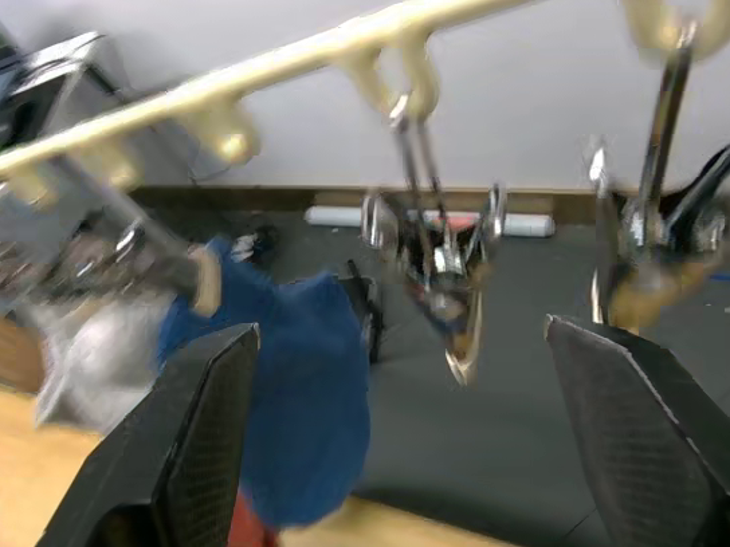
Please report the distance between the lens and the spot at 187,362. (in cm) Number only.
8.0
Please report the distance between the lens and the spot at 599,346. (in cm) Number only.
8.6
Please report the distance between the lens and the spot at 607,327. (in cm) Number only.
9.2
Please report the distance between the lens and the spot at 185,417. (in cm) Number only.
6.7
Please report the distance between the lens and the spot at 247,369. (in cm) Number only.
9.7
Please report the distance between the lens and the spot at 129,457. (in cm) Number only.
6.2
